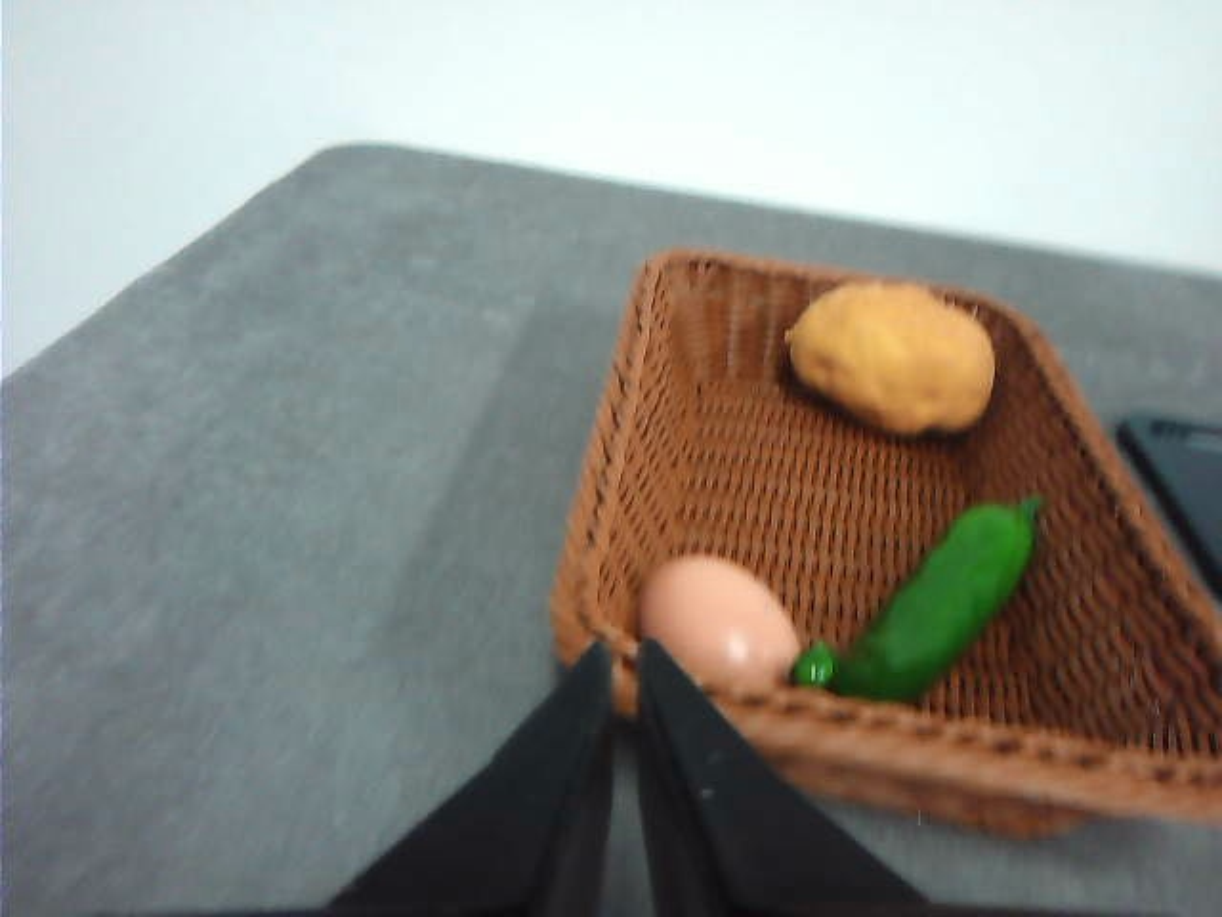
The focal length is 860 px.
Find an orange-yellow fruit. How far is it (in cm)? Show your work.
Pixel: (894, 356)
Edges: (807, 307), (988, 406)
Span in the image = sqrt((988 - 807)**2 + (406 - 307)**2) = 206 px
True span ~ 9.4 cm
Distance from the camera = focal length * true span / span in the image = 860 * 9.4 / 206 = 39.2 cm
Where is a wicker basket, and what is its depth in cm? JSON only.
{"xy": [629, 440], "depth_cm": 30.6}
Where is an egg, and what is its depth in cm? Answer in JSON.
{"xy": [716, 621], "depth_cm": 25.5}
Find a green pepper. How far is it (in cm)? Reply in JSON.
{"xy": [934, 600], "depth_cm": 28.7}
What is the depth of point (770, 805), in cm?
8.0
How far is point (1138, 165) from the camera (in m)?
0.680
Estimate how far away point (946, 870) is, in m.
0.252
